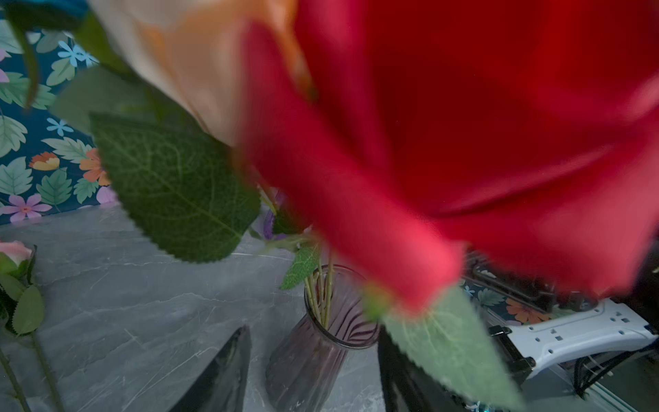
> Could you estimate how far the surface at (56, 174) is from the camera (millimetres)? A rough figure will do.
about 444 millimeters
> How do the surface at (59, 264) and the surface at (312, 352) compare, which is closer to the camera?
the surface at (312, 352)
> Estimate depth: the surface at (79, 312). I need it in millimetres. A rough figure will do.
about 351 millimeters
